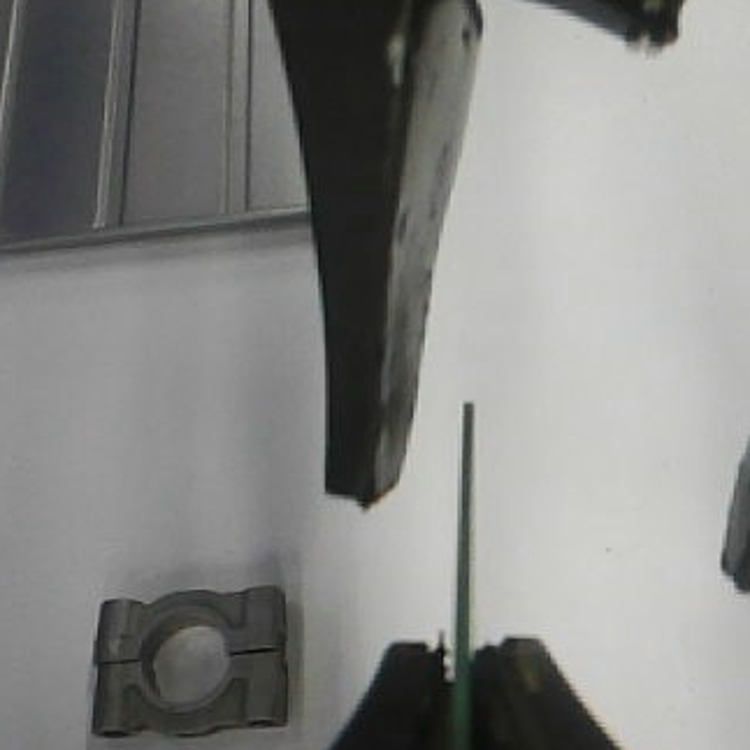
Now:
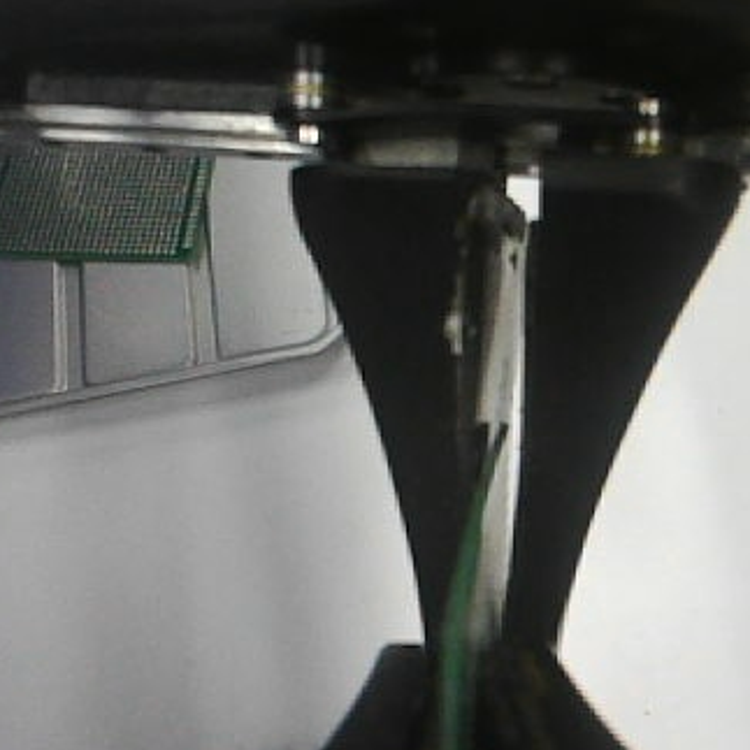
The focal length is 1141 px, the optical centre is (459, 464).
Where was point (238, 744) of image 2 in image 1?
[229, 552]
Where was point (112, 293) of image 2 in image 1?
[155, 149]
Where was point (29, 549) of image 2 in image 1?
[55, 367]
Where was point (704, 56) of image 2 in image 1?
moved
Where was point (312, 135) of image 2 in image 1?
moved
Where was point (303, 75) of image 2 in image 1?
moved
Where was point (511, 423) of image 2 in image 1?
moved
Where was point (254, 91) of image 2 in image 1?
moved
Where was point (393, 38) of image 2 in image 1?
moved
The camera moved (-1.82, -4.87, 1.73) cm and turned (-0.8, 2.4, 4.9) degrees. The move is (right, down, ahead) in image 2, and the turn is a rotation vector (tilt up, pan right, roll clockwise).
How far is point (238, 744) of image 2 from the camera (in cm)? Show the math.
In image 1: (229, 552)
Lens distortion: small
Corrected for the turn = (229, 552) rotated by (0.8, -2.4, -4.9) degrees = (187, 558)
Parallax in y = 558 - 744 = -186 px
Pixels from centre = 558 - 464 = 94 px
Depth = (focal length * move down - pixels from centre * move ahead) / parallax = (1141 * (-4.87) - 94 * 1.73) / (-186) = (-5556.67 - 162.62) / (-186) = -5719.29 / (-186) = 30.7 cm
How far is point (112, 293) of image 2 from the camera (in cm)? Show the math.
In image 1: (155, 149)
Lens distortion: small
Corrected for the turn = (155, 149) rotated by (0.8, -2.4, -4.9) degrees = (75, 157)
Parallax in y = 157 - 293 = -136 px
Pixels from centre = 157 - 464 = -307 px
Depth = (focal length * move down - pixels from centre * move ahead) / parallax = (1141 * (-4.87) - (-307) * 1.73) / (-136) = (-5556.67 - (-531.11)) / (-136) = -5025.56 / (-136) = 37.0 cm
